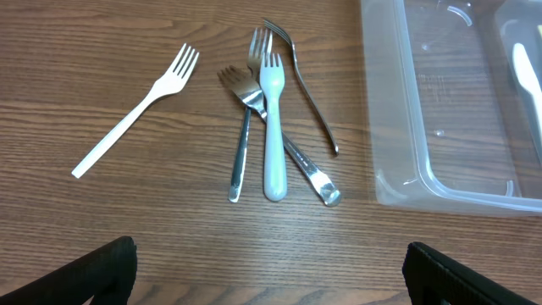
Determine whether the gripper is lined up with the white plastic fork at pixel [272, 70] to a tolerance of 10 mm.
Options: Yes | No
No

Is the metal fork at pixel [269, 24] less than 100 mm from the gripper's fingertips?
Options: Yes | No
No

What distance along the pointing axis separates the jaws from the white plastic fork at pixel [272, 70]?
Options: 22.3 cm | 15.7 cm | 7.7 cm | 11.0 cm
22.3 cm

